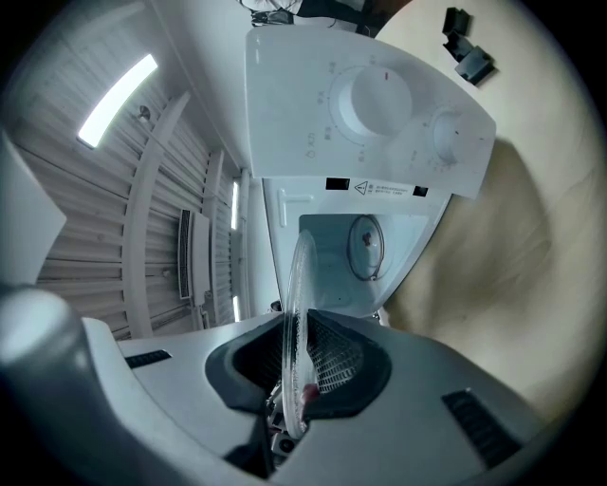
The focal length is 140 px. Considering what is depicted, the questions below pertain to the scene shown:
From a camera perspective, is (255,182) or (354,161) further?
(255,182)

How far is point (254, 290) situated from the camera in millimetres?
4023

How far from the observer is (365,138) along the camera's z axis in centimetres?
7.2

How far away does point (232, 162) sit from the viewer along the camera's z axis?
3359mm

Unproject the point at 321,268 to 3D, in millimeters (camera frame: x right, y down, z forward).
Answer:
(68, 88, 474)

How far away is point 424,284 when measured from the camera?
0.21 metres

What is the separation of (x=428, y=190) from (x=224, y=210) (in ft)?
13.38

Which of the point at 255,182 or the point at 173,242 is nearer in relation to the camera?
the point at 173,242

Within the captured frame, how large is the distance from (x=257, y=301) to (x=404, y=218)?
446.9 centimetres

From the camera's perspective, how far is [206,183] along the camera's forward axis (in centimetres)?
277.9

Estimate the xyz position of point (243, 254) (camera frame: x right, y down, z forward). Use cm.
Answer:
(-163.7, 36.5, 386.8)

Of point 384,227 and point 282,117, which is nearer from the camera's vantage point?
point 282,117

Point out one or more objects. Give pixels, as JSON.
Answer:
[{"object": "roller ring", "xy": [365, 246]}]

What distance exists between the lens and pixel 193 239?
6.734 ft

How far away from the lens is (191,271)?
198.1 cm

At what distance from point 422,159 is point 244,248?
4.21m

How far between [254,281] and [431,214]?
4363 mm

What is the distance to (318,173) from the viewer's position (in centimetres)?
8.8
